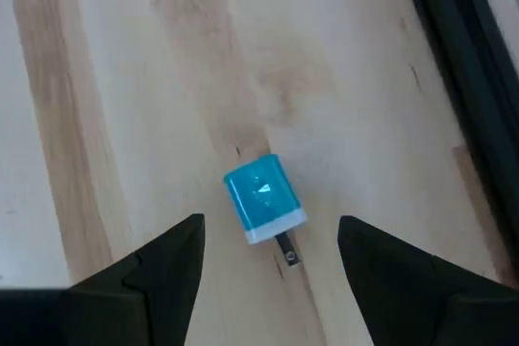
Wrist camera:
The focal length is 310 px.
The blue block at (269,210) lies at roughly 13.2 cm from the camera.
